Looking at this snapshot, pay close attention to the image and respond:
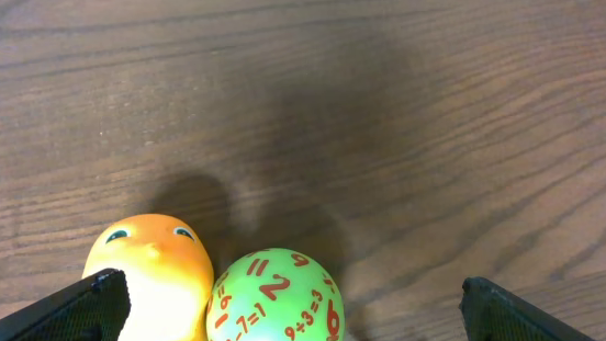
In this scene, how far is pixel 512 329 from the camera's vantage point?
3.02 inches

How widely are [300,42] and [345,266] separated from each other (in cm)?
15.5

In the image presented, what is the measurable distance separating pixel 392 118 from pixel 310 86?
59 millimetres

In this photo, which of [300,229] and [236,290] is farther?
[300,229]

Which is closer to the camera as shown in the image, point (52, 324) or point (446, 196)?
point (52, 324)

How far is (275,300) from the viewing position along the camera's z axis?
0.148 m

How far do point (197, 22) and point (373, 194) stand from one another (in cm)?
17.3

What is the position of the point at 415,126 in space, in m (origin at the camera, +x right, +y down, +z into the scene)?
(0.074, -0.029, 0.236)

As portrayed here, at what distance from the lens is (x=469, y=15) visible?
25.8 centimetres

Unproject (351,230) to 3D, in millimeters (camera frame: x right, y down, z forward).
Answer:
(30, 37, 218)

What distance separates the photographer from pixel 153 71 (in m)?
0.242

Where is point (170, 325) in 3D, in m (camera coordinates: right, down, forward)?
(-0.059, 0.069, 0.155)

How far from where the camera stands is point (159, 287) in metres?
0.149

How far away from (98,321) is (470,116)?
0.234m

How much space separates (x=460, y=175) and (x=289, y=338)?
150 mm

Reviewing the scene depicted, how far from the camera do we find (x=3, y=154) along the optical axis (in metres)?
0.225

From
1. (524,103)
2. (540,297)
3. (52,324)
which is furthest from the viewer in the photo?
(524,103)

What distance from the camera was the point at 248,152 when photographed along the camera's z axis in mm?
229

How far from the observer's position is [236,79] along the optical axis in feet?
0.794

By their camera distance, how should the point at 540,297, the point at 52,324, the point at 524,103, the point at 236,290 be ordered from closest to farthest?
the point at 52,324 < the point at 236,290 < the point at 540,297 < the point at 524,103

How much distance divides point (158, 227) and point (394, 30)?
0.667 ft

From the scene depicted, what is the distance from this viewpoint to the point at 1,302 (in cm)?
20.4

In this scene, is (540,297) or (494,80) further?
(494,80)
